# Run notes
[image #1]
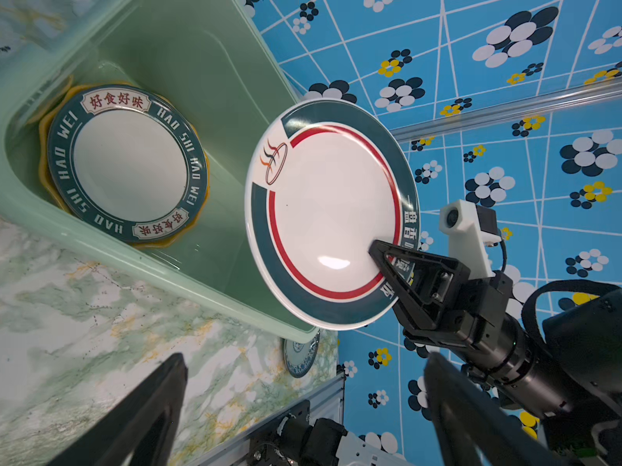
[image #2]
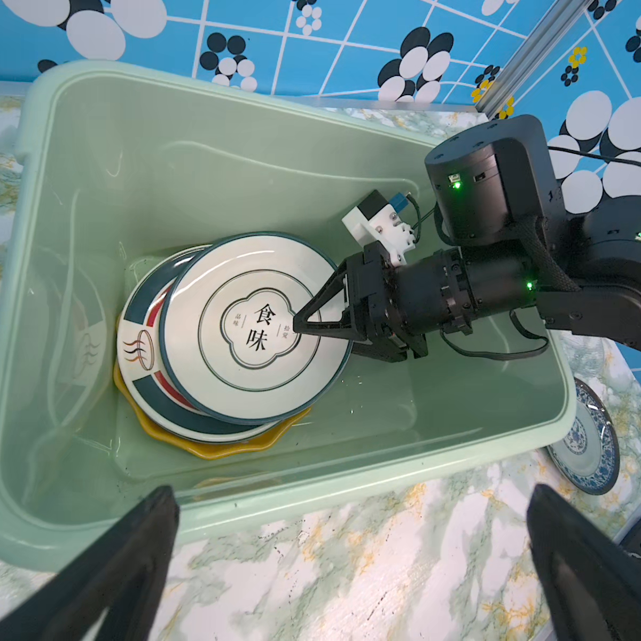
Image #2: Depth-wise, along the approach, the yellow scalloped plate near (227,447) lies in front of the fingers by 0.178 meters.
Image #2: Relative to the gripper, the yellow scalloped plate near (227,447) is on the left.
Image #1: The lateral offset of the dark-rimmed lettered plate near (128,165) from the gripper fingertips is 0.218 meters left.
